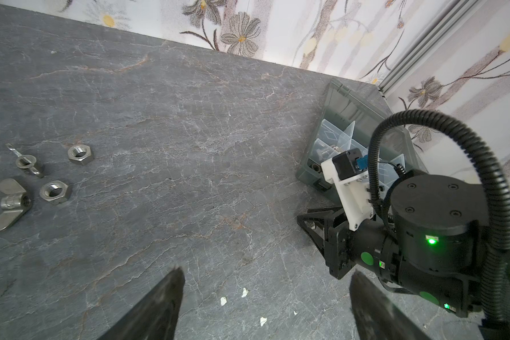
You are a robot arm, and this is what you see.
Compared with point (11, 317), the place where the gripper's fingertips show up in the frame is higher.
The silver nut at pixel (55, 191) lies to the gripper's left.
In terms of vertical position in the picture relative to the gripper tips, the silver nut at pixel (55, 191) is further up.
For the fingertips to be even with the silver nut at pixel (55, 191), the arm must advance 15cm.
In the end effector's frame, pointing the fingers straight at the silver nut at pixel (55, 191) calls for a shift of 26cm to the left and 4cm down.
